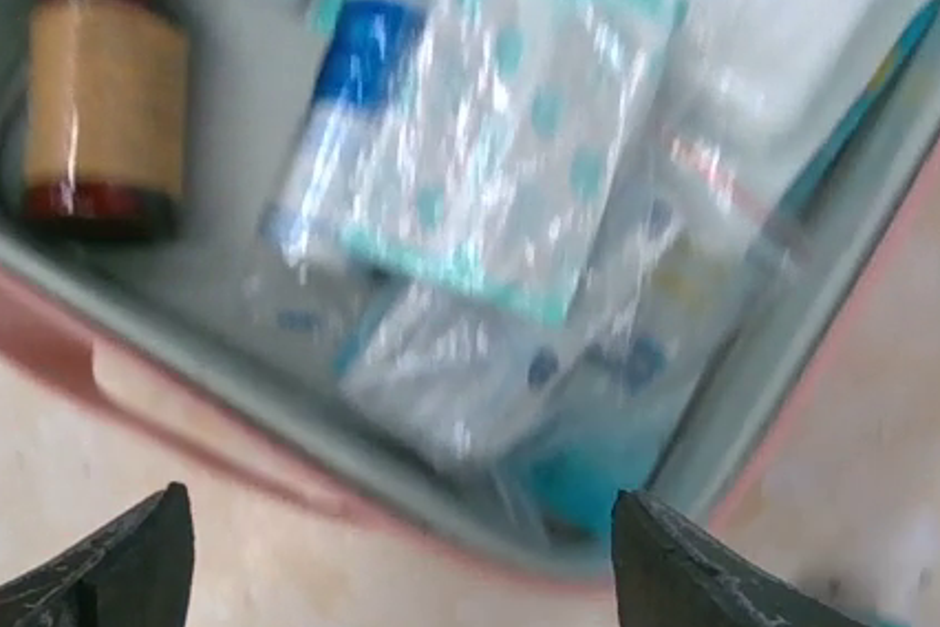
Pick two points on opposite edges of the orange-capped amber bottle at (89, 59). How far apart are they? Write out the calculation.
Real size ≈ 4.2 cm
Edges: (32, 57), (186, 65)
Apparent size = √((186 − 32)² + (65 − 57)²) = 154 px
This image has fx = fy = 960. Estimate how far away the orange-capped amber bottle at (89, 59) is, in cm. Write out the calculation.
Depth = focal length × real size ÷ apparent size = 960 × 4.2 ÷ 154 = 26.2 cm
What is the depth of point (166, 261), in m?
0.299
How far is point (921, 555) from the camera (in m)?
0.274
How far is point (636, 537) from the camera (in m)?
0.132
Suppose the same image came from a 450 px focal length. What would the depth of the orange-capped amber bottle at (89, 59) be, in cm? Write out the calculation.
Depth = focal length × real size ÷ apparent size = 450 × 4.2 ÷ 154 = 12.3 cm
